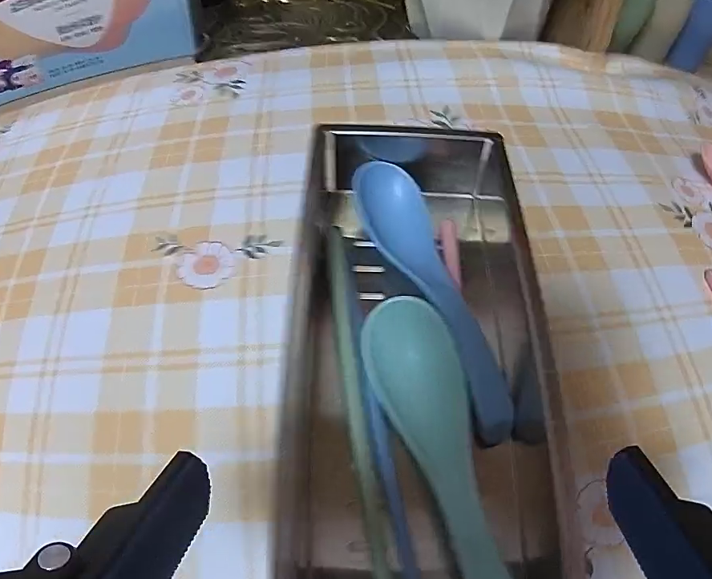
1. What's the distance to the surface at (577, 488) from the camera position (cm)? Answer in JSON.
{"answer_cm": 17.4}
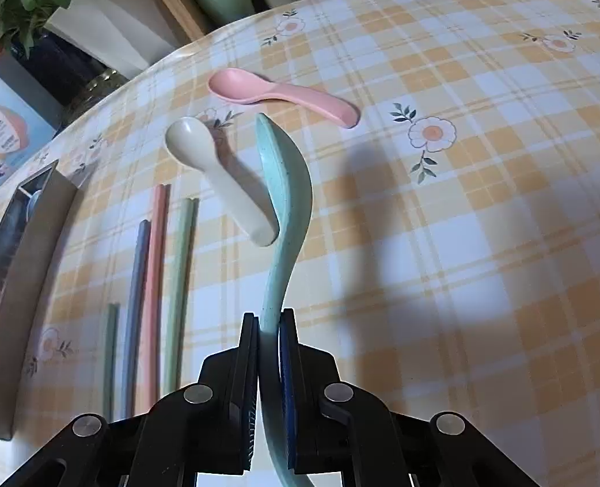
2. What's the distance to the surface at (25, 212) from the camera position (cm)? Answer in JSON.
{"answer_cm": 32.4}
